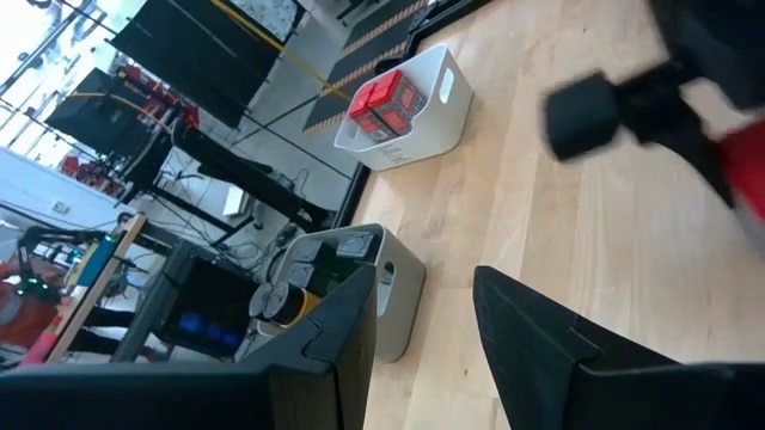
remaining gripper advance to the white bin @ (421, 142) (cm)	43.9
